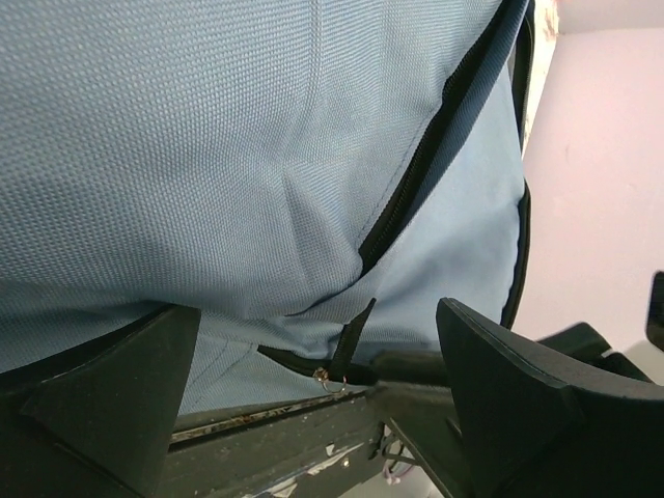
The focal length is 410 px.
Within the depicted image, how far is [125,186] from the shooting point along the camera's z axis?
3.67 inches

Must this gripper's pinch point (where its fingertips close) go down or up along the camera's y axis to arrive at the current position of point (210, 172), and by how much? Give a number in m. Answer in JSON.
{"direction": "up", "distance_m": 0.041}

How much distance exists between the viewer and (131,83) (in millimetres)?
83

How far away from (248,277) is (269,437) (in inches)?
9.55

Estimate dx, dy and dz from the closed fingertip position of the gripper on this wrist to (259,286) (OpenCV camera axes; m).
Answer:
(-0.021, -0.007, 0.002)

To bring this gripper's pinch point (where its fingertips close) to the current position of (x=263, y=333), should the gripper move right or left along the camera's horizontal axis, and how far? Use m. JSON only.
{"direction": "left", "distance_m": 0.026}

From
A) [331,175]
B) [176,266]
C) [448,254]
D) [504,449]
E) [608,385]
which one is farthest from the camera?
[448,254]

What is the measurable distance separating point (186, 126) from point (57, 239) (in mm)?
39

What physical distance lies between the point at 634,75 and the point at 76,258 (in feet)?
3.32

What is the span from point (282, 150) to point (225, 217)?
2.7 cm

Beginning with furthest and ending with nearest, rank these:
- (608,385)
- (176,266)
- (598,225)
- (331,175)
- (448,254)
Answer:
1. (598,225)
2. (448,254)
3. (331,175)
4. (176,266)
5. (608,385)

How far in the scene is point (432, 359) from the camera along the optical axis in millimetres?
215

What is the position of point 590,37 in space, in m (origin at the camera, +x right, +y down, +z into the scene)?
(0.534, -0.452, 0.840)

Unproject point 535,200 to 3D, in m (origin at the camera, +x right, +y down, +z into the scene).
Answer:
(0.416, -0.111, 0.838)

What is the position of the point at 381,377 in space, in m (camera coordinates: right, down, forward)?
(0.025, 0.067, 0.221)

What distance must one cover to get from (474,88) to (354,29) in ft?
0.23

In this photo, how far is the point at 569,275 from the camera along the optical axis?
0.79 m

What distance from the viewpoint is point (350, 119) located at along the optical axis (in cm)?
13.8

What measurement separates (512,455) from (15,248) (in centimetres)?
11.7

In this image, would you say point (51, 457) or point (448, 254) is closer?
point (51, 457)

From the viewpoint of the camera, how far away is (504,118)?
0.29m

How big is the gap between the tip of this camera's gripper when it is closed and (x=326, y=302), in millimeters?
41

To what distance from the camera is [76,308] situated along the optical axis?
11.6 centimetres

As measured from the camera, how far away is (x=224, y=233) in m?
0.12

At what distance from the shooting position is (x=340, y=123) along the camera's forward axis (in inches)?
5.33

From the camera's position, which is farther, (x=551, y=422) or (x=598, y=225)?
(x=598, y=225)

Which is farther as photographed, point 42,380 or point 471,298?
point 471,298
